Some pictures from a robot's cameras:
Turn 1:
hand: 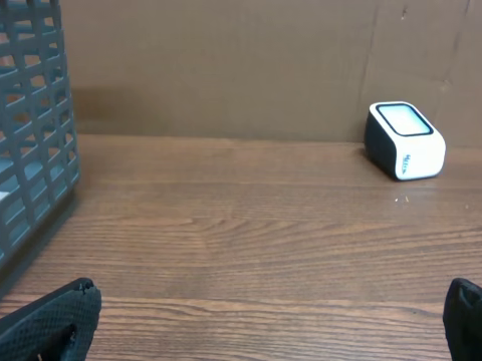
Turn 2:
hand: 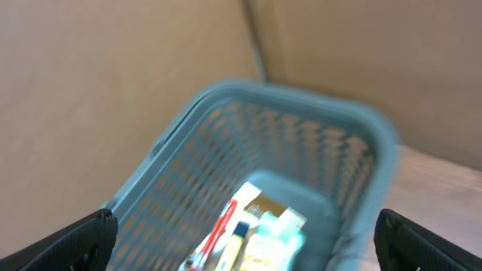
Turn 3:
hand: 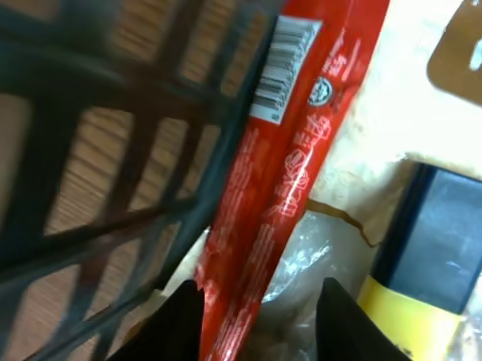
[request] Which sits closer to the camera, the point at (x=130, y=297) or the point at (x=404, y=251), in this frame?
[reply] In the comparison between the point at (x=130, y=297) and the point at (x=404, y=251), the closer to the camera is the point at (x=404, y=251).
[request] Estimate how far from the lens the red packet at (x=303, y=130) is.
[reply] The camera sees the red packet at (x=303, y=130) at a depth of 91 millimeters.
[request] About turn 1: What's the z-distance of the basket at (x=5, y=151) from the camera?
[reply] The z-distance from the camera to the basket at (x=5, y=151) is 292 millimeters.
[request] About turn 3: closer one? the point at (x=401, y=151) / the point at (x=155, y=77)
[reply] Measured from the camera, the closer of the point at (x=401, y=151) and the point at (x=155, y=77) is the point at (x=155, y=77).
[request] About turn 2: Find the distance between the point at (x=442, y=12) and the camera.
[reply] Looking through the camera, the point at (x=442, y=12) is about 322 millimeters away.
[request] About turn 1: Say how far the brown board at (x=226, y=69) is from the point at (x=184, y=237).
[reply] The vector from the brown board at (x=226, y=69) to the point at (x=184, y=237) has a length of 325 millimeters.
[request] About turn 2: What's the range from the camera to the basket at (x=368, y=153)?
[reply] The depth of the basket at (x=368, y=153) is 307 millimeters.
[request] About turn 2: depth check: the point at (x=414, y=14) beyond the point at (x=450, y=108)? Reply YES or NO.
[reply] NO
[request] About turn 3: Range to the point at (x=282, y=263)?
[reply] In camera coordinates, the point at (x=282, y=263) has a depth of 107 millimeters.
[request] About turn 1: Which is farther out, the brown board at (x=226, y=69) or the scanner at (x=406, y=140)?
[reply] When the brown board at (x=226, y=69) and the scanner at (x=406, y=140) are compared by camera distance, the farther is the brown board.
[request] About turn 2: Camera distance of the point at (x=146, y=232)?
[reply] Looking through the camera, the point at (x=146, y=232) is about 389 millimeters away.
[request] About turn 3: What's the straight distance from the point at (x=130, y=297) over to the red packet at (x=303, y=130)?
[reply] distance from the point at (x=130, y=297) to the red packet at (x=303, y=130) is roughly 77 millimeters
